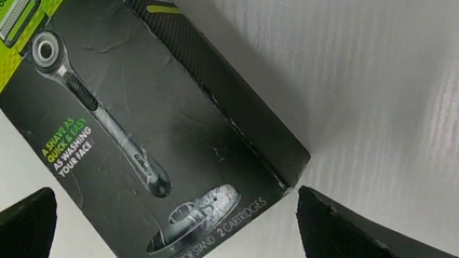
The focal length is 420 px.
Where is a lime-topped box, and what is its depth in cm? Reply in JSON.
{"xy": [165, 148], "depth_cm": 19.1}
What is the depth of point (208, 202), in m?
0.186
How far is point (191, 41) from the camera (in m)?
0.201
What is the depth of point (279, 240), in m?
0.235
